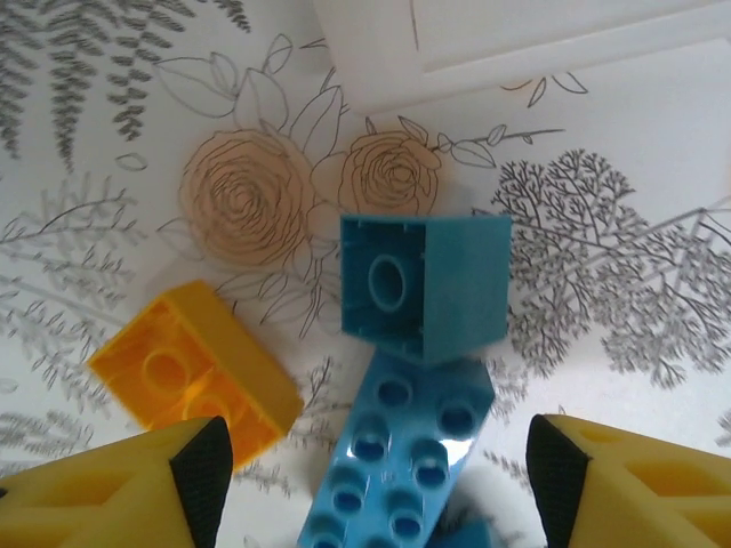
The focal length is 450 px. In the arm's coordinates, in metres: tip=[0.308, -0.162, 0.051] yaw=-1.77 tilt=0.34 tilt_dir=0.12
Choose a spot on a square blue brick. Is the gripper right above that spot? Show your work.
Square blue brick: pixel (425, 287)
Going straight down, the gripper lands at: (384, 407)
Gap right in the picture ~ 0.010 m
Gap up in the picture ~ 0.032 m
Picture right, in the arm's axes = (cos(yaw), sin(yaw)) = (cos(-1.77), sin(-1.77)) = (-0.198, -0.980)
Picture up, in the arm's axes = (-sin(yaw), cos(yaw)) = (0.980, -0.198)
Move = gap right * picture right + gap up * picture up = 0.010 * (-0.198, -0.980) + 0.032 * (0.980, -0.198) = (0.029, -0.016) m
Target = tip + move = (0.308, -0.162) + (0.029, -0.016) = (0.337, -0.178) m
Distance to move = sqrt(0.029**2 + (-0.016)**2) = 0.033 m
Lined up (within 0.02 m)? 0.033 >= 0.02, so no
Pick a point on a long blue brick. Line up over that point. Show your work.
Long blue brick: pixel (400, 458)
Going straight down, the gripper lands at: (384, 407)
Gap right in the picture ~ 0.004 m
Gap up in the picture ~ -0.014 m
Picture right, in the arm's axes = (cos(yaw), sin(yaw)) = (cos(-1.77), sin(-1.77)) = (-0.198, -0.980)
Picture up, in the arm's axes = (-sin(yaw), cos(yaw)) = (0.980, -0.198)
Move = gap right * picture right + gap up * picture up = 0.004 * (-0.198, -0.980) + (-0.014) * (0.980, -0.198) = (-0.015, -0.001) m
Target = tip + move = (0.308, -0.162) + (-0.015, -0.001) = (0.293, -0.163) m
Distance to move = sqrt((-0.015)**2 + (-0.001)**2) = 0.015 m
Lined up before the move (within 0.02 m)? 0.015 < 0.02, so yes
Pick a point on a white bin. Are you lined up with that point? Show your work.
White bin: pixel (514, 34)
Going straight down, the gripper lands at: (384, 407)
Gap right in the picture ~ 0.026 m
Gap up in the picture ~ 0.079 m
Picture right, in the arm's axes = (cos(yaw), sin(yaw)) = (cos(-1.77), sin(-1.77)) = (-0.198, -0.980)
Picture up, in the arm's axes = (-sin(yaw), cos(yaw)) = (0.980, -0.198)
Move = gap right * picture right + gap up * picture up = 0.026 * (-0.198, -0.980) + 0.079 * (0.980, -0.198) = (0.072, -0.041) m
Target = tip + move = (0.308, -0.162) + (0.072, -0.041) = (0.380, -0.203) m
Distance to move = sqrt(0.072**2 + (-0.041)**2) = 0.083 m
Lined up (within 0.02 m)? 0.083 >= 0.02, so no
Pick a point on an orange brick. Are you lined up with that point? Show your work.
Orange brick: pixel (195, 370)
Going straight down, the gripper lands at: (384, 407)
Gap right in the picture ~ -0.049 m
Gap up in the picture ~ 0.009 m
Picture right, in the arm's axes = (cos(yaw), sin(yaw)) = (cos(-1.77), sin(-1.77)) = (-0.198, -0.980)
Picture up, in the arm's axes = (-sin(yaw), cos(yaw)) = (0.980, -0.198)
Move = gap right * picture right + gap up * picture up = -0.049 * (-0.198, -0.980) + 0.009 * (0.980, -0.198) = (0.019, 0.046) m
Target = tip + move = (0.308, -0.162) + (0.019, 0.046) = (0.327, -0.116) m
Distance to move = sqrt(0.019**2 + 0.046**2) = 0.050 m
Lined up (within 0.02 m)? 0.050 >= 0.02, so no
